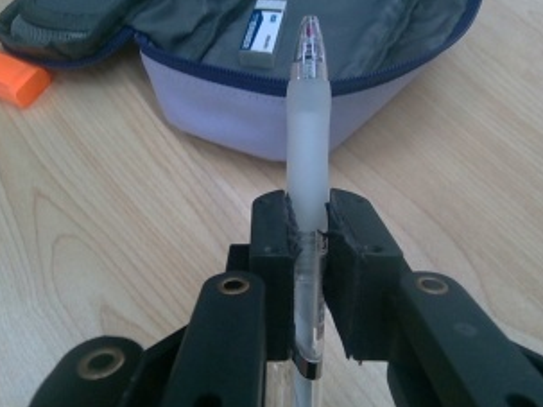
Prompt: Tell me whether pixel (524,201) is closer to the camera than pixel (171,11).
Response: yep

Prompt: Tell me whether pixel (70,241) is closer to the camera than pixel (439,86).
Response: yep

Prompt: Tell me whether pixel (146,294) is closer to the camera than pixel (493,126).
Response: yep

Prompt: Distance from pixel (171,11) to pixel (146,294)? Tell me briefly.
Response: Best guess: 155 mm.

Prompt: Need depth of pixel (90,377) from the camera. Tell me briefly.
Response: 54 mm, roughly.

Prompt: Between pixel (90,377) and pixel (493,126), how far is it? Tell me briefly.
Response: Roughly 205 mm in a straight line.

